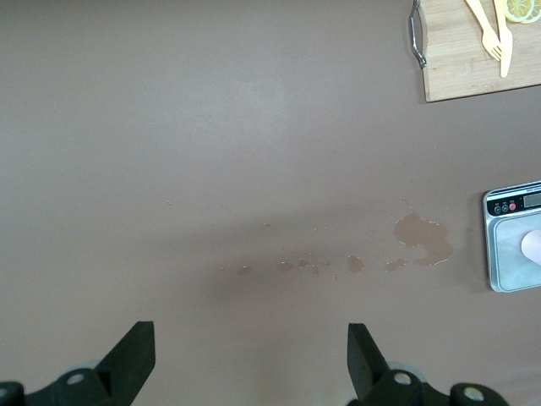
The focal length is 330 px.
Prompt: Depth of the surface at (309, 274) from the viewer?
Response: approx. 62.4 centimetres

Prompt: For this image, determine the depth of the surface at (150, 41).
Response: approx. 54.0 centimetres

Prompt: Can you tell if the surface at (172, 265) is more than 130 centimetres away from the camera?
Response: no

